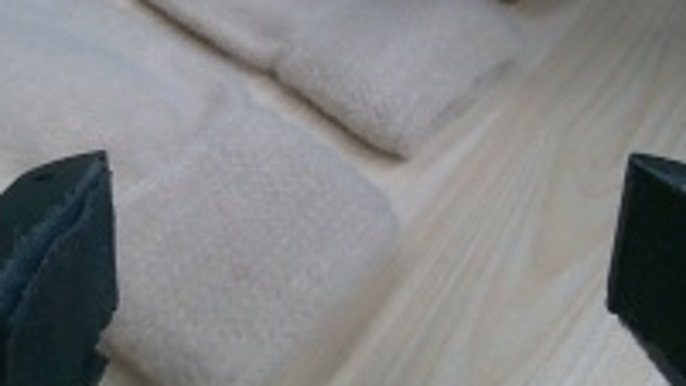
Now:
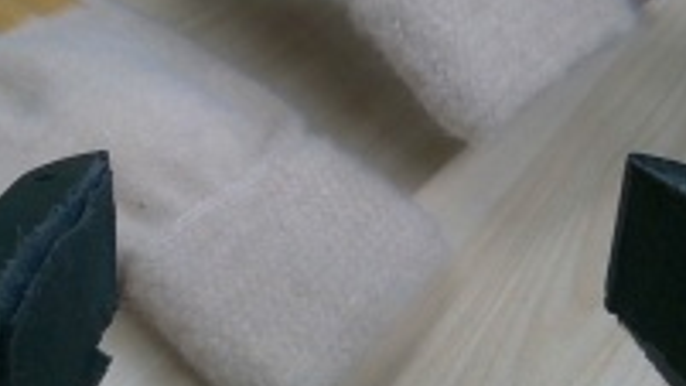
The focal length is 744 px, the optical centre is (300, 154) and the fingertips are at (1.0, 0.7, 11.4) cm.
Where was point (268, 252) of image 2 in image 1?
[205, 235]
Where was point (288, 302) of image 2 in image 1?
[226, 287]
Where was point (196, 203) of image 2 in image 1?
[127, 187]
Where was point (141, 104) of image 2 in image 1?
[68, 86]
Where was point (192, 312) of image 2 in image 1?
[125, 302]
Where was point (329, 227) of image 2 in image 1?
[270, 206]
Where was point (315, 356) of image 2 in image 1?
[255, 343]
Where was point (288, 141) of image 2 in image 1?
[228, 118]
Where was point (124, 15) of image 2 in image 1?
out of view
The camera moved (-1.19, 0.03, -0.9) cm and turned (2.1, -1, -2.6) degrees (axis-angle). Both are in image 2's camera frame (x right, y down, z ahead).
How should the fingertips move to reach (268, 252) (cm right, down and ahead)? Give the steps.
In image 1: (205, 235)
Lens distortion: small
Corrected for the turn = (205, 235) rotated by (-2.1, 1, 2.6) degrees = (214, 258)
Parallax in x = 214 - 268 = -54 px
Pixels from centre = 214 - 300 = -86 px
Depth = (focal length * move right - pixels from centre * move ahead) / parallax = (744 * (-1.19) - (-86) * (-0.9)) / (-54) = (-885.36 - 77.4) / (-54) = -962.76 / (-54) = 17.8 cm
Right of the camera = (x - centre x) * depth / focal length = (268 - 300) * 17.8 / 744 = -0.8 cm
Down from the camera = (y - centre y) * depth / focal length = (252 - 154) * 17.8 / 744 = 2.3 cm
From the fingertips = (right, down, depth) - fingertips = (-0.8, 2.3, 17.8) - (1.0, 0.7, 11.4) = (-1.8, 1.6, 6.4) cm
Between the fingers? no
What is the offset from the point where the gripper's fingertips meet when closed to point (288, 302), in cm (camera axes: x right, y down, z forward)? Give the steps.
In image 1: (226, 287)
Lens distortion: small
Corrected for the turn = (226, 287) rotated by (-2.1, 1, 2.6) degrees = (232, 312)
Parallax in x = 232 - 288 = -56 px
Pixels from centre = 232 - 300 = -68 px
Depth = (focal length * move right - pixels from centre * move ahead) / parallax = (744 * (-1.19) - (-68) * (-0.9)) / (-56) = (-885.36 - 61.2) / (-56) = -946.56 / (-56) = 16.9 cm
Right of the camera = (x - centre x) * depth / focal length = (288 - 300) * 16.9 / 744 = -0.3 cm
Down from the camera = (y - centre y) * depth / focal length = (302 - 154) * 16.9 / 744 = 3.4 cm
From the fingertips = (right, down, depth) - fingertips = (-0.3, 3.4, 16.9) - (1.0, 0.7, 11.4) = (-1.3, 2.7, 5.5) cm
Between the fingers? no
